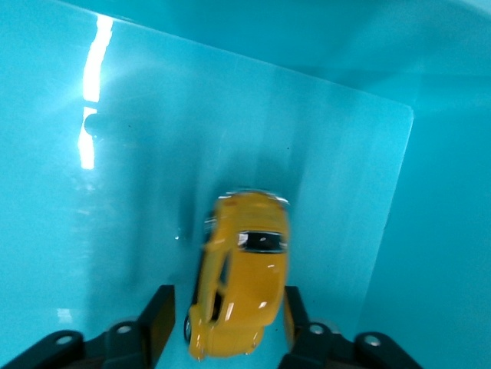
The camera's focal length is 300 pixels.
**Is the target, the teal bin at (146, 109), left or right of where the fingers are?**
Left.

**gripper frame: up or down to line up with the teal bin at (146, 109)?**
Up.

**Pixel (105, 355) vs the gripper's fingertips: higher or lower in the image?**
Lower.

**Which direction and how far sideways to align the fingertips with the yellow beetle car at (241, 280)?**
Right 0.007 m.

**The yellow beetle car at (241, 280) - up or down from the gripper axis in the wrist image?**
Up.

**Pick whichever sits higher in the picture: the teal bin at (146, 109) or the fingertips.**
The teal bin at (146, 109).

